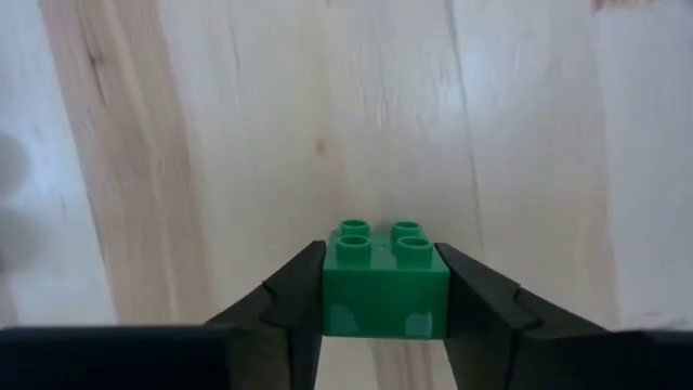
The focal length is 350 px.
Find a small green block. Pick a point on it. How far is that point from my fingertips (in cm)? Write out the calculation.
Where the fingertips would meet: at (380, 256), depth ≈ 10.9 cm
Small green block: at (387, 286), depth ≈ 8.6 cm
Ahead = object depth - fingertip depth = 8.6 - 10.9 = -2.3 cm
Right of the fingertips ≈ -0.1 cm
Down from the fingertips ≈ 0.4 cm
Distance = √(ahead² + right² + down²) = √((-2.3)² + (-0.1)² + 0.4²) = 2.3 cm
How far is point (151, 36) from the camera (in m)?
0.117
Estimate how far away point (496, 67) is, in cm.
11.5
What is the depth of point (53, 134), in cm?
12.1
